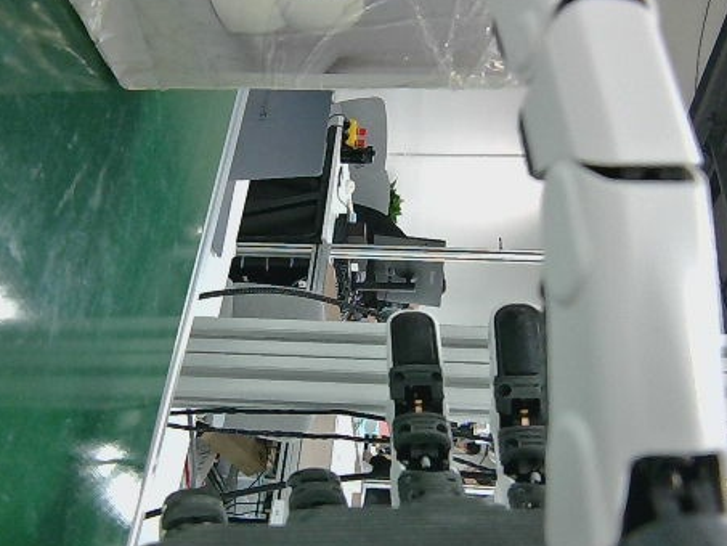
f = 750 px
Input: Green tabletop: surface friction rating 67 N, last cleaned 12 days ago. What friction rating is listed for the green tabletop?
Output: The green tabletop's listed surface friction rating is 67 N.
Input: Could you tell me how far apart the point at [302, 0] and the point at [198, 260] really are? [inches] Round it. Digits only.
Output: 8
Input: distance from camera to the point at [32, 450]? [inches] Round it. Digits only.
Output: 9
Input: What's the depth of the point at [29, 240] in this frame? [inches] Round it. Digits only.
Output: 9
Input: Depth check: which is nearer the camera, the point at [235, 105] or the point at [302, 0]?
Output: point at [302, 0]
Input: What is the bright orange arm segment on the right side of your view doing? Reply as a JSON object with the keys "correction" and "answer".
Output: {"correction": "The arm segment on the right is white, not orange.", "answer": "It extends vertically along the right side of the view."}
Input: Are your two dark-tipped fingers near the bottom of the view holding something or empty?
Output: Empty, holding nothing
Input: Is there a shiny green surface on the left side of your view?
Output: Yes, a shiny green surface fills much of the left side.
